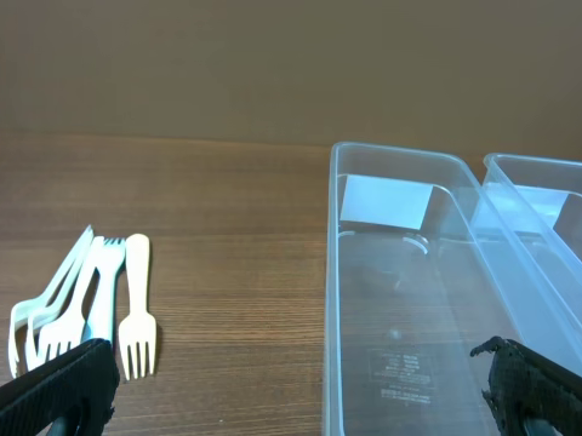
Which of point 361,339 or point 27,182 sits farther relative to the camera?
point 27,182

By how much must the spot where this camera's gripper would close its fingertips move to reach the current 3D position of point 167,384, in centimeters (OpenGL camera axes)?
(-8.5, -7.8, -17.1)

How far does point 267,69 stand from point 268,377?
42.4 centimetres

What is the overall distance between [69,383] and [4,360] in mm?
254

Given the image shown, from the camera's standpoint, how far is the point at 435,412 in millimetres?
262

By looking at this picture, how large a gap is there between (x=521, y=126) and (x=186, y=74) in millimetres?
528

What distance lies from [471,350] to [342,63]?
16.26 inches

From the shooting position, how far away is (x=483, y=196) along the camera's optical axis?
13.47 inches

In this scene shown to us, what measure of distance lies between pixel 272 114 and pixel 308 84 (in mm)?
70

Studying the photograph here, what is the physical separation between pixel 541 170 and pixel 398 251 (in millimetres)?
174

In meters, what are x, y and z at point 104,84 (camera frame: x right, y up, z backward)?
(-0.258, 0.187, -0.554)

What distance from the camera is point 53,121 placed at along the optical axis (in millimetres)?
579

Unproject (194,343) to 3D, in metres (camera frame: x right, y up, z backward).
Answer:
(-0.072, -0.094, -0.296)

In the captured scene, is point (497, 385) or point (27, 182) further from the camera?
point (27, 182)

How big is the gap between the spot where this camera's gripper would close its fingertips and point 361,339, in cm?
23.0

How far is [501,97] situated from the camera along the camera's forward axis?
592 mm

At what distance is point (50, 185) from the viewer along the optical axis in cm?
46.2

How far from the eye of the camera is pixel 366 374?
0.928 feet

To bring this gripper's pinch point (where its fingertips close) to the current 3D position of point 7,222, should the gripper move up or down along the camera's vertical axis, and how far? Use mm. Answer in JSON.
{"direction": "up", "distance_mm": 30}

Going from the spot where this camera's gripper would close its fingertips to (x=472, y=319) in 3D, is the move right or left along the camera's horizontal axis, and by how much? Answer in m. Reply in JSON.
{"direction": "right", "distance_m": 0.156}

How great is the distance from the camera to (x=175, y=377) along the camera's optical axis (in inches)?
10.67

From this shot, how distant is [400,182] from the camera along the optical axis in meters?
0.401

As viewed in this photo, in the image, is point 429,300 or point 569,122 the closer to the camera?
point 429,300

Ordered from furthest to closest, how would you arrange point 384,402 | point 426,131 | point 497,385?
point 426,131 > point 384,402 > point 497,385

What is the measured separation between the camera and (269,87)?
1.866ft

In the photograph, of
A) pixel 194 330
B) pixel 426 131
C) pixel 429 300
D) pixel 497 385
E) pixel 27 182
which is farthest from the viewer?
pixel 426 131

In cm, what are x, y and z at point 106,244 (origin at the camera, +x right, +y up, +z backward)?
(-17.4, -2.5, -37.7)
